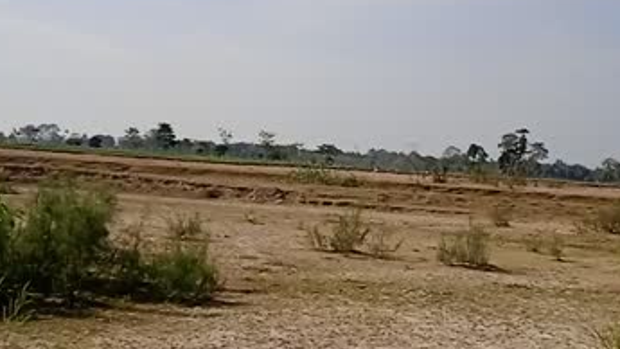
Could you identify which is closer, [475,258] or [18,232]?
[18,232]

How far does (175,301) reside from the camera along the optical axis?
19089 mm

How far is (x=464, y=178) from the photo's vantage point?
6896 centimetres

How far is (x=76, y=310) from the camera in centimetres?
1770

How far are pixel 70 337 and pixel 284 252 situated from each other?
12401 mm

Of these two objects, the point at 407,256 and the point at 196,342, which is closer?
the point at 196,342

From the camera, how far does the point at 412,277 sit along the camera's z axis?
23.9m

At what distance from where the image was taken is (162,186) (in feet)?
165

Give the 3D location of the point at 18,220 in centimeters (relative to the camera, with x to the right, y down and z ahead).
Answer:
(-465, 73, 2008)

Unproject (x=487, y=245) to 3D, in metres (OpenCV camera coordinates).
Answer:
(4.36, 1.74, 30.65)

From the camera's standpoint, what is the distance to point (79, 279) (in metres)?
19.7

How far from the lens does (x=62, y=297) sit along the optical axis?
18.6 meters

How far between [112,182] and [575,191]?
89.4 ft

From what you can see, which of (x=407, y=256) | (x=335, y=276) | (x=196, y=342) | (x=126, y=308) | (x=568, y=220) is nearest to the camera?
(x=196, y=342)

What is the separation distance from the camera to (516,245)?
3364 cm

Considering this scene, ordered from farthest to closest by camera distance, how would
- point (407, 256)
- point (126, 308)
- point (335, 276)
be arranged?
1. point (407, 256)
2. point (335, 276)
3. point (126, 308)

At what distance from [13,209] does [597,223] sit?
2636 centimetres

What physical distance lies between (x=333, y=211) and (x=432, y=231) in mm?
7150

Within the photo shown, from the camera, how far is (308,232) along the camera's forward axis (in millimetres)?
31913

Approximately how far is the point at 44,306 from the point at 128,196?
27123 millimetres

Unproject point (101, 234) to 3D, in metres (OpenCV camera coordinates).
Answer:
(-3.41, 0.99, 20.57)

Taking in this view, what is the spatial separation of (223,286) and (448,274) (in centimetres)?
576

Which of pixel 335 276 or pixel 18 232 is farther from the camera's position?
pixel 335 276
